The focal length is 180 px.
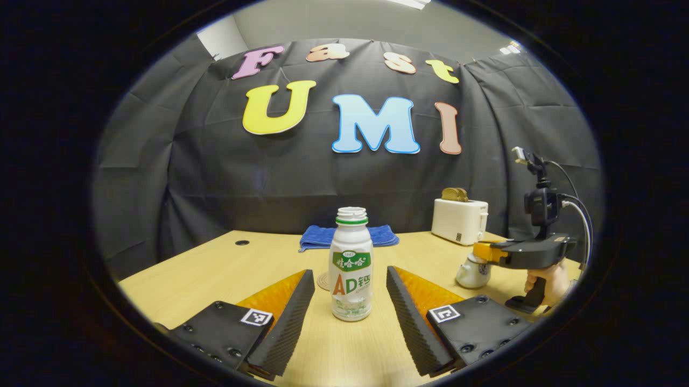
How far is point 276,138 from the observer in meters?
0.631

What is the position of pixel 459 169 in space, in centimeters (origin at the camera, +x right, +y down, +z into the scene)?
(55.0, -15.3, 68.4)

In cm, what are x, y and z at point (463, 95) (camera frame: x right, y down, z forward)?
(73.0, -71.0, 68.6)

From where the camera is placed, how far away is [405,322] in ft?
0.249

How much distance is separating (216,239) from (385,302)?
2.224 feet

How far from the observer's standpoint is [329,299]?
278 millimetres

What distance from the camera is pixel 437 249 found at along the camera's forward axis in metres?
0.480

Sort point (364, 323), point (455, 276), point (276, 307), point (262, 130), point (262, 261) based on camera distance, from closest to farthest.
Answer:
point (276, 307) < point (364, 323) < point (455, 276) < point (262, 261) < point (262, 130)

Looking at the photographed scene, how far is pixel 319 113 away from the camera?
63.1cm

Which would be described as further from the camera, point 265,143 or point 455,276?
point 265,143

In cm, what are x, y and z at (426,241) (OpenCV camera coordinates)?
(29.4, 18.5, 56.0)

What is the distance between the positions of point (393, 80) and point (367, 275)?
90.6 centimetres

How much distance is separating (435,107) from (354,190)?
0.645 m

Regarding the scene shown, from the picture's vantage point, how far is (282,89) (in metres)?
0.611

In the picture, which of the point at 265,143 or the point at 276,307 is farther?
the point at 265,143

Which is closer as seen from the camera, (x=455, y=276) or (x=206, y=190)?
(x=455, y=276)

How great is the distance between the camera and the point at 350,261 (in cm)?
19.4

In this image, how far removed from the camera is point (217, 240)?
0.544m

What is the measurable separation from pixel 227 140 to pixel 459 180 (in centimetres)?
110.3

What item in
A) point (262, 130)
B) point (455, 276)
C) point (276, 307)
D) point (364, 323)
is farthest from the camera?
point (262, 130)

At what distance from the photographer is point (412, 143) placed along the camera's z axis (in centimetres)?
65.4

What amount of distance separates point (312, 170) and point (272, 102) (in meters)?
0.412

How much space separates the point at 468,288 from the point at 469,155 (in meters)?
0.739
